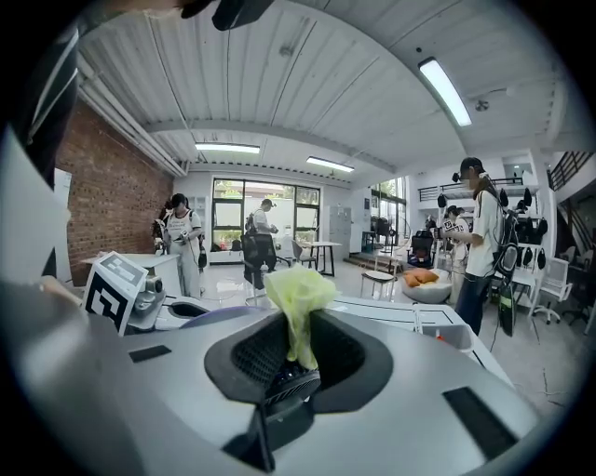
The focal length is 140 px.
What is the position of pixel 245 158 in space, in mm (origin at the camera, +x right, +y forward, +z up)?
(-1480, 3266, 2137)

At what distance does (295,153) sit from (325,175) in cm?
159.9

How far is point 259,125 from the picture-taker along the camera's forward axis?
199.2 cm

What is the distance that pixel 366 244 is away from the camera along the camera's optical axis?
490.6cm

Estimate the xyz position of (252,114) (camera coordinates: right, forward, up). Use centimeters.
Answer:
(-78.2, 175.1, 200.8)

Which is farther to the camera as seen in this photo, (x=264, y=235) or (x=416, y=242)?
(x=416, y=242)

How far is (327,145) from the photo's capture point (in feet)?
8.195

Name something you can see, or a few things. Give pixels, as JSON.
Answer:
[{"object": "cloth", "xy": [295, 295]}]

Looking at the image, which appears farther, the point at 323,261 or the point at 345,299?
the point at 323,261

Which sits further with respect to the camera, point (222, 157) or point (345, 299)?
point (222, 157)

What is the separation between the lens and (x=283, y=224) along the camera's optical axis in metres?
4.437

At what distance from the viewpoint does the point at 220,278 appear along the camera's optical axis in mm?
2812

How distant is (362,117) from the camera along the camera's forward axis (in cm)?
172.9

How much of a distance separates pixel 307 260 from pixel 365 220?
3276mm

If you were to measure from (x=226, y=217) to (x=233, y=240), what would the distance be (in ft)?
2.435

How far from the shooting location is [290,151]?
2.984 metres

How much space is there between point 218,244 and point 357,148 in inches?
178.68

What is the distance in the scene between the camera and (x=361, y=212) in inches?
191.45
